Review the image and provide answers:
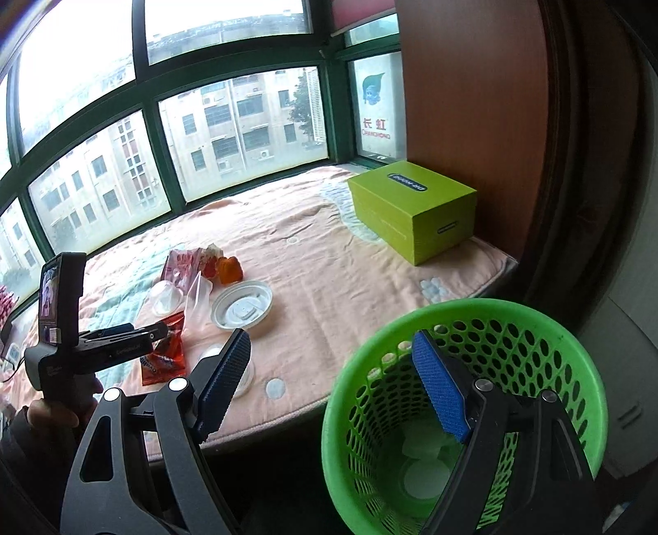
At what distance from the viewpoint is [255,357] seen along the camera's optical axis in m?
0.276

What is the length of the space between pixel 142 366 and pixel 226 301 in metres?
0.164

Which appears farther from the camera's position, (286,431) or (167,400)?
(286,431)

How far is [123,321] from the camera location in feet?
1.141

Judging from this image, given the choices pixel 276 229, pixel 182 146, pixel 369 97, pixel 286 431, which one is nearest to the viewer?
pixel 286 431

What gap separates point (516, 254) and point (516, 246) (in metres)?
0.014

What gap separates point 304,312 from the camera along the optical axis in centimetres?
32.7

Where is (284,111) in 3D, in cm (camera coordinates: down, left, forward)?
(-53.6, 16.3, 75.5)

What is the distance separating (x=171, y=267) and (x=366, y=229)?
38.6 cm

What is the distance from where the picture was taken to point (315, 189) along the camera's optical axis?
2.306ft

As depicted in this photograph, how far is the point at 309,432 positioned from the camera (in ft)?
0.738

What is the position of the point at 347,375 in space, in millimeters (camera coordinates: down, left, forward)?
(93, -14, 201)

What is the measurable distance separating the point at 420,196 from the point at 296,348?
0.911ft

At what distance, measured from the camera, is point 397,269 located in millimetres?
369

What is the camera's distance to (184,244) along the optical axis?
54.7cm

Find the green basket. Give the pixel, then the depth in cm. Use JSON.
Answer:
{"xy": [535, 329], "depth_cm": 20.5}

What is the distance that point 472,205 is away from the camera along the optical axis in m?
0.353

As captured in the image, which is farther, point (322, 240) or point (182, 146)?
point (182, 146)
